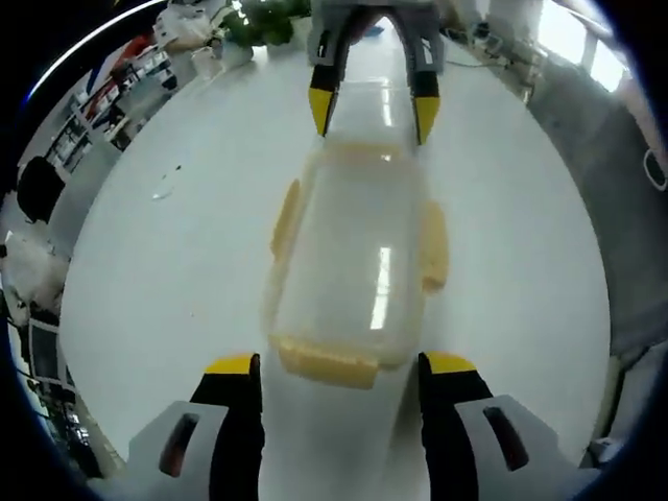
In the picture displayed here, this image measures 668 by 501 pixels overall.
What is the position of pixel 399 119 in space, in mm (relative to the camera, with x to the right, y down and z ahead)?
(71, -157, 227)

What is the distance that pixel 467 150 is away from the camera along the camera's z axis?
0.194 metres

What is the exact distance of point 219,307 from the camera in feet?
0.523

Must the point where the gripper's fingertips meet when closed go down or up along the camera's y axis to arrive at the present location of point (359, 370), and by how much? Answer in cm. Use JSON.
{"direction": "down", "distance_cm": 2.7}

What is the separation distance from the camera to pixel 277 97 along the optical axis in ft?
0.981

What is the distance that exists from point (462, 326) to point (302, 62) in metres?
0.595

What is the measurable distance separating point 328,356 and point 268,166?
0.636ft

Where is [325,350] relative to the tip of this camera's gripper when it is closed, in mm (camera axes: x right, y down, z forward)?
(-8, 16, 13)

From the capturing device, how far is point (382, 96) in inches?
10.06

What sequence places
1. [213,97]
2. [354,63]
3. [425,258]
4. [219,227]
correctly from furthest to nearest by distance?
[213,97] > [354,63] > [219,227] > [425,258]

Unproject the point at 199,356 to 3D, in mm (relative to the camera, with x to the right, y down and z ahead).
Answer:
(-119, 90, 143)

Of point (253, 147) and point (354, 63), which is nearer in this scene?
point (253, 147)

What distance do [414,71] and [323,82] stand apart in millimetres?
75

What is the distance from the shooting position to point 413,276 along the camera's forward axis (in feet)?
0.489

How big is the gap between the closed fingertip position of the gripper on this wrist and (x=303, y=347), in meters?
0.031

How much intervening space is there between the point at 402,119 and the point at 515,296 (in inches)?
8.84

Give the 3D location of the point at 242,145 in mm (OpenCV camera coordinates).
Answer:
(-128, -137, 247)

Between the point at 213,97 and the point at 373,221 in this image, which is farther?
the point at 213,97

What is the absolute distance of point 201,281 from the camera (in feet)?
0.565

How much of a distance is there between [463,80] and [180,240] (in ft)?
1.699

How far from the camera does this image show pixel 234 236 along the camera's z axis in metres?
0.186

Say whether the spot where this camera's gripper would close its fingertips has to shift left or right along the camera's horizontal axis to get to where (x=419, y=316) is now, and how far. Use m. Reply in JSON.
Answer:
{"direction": "right", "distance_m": 0.055}

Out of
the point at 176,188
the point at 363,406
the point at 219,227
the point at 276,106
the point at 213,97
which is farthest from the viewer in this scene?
the point at 213,97

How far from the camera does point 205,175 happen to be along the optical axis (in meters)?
0.235

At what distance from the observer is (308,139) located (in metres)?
0.228

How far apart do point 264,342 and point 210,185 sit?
19.4 centimetres

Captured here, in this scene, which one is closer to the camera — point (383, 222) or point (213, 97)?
point (383, 222)
